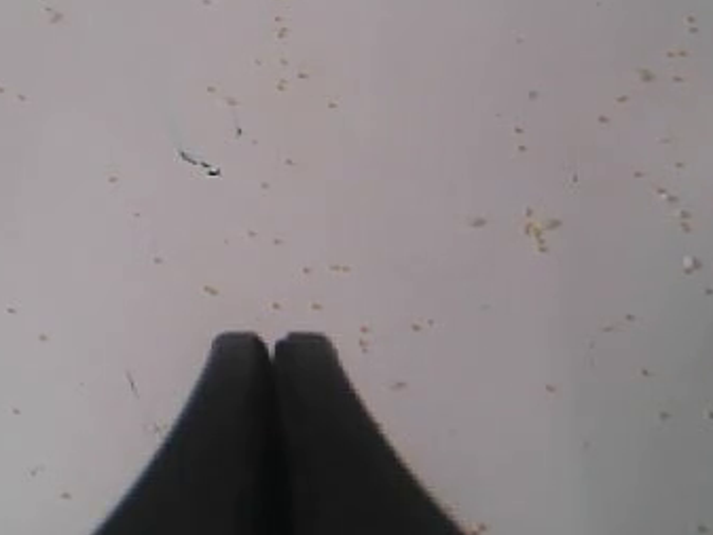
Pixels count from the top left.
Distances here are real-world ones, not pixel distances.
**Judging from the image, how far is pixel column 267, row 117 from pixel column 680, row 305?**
13.7 centimeters

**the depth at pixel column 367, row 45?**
34.3 centimeters

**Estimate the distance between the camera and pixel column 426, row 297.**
32.2 centimeters

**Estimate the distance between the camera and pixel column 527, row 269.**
32.3 centimeters

